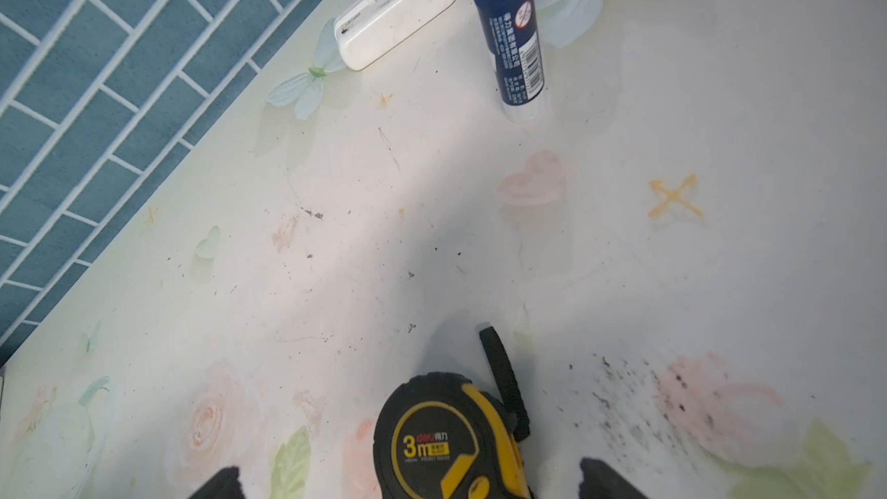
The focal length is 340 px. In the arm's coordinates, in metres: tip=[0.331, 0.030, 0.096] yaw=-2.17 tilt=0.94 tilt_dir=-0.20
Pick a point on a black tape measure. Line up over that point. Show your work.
Black tape measure: at (446, 434)
Going straight down, the gripper lands at: (468, 463)
Error right in the image: about -0.008 m
Error up in the image: about 0.009 m
Image right, in the arm's axes = (cos(yaw), sin(yaw)) = (cos(-2.17), sin(-2.17)) = (-0.564, -0.826)
Image up, in the arm's axes = (-sin(yaw), cos(yaw)) = (0.826, -0.564)
Move = error right * image right + error up * image up = -0.008 * (-0.564, -0.826) + 0.009 * (0.826, -0.564) = (0.012, 0.002) m
Goal = tip + move = (0.331, 0.030) + (0.012, 0.002) = (0.343, 0.032) m
Distance to move = sqrt(0.012^2 + 0.002^2) = 0.012 m
Lined up already (within 0.02 m)? 0.012 < 0.02, so yes
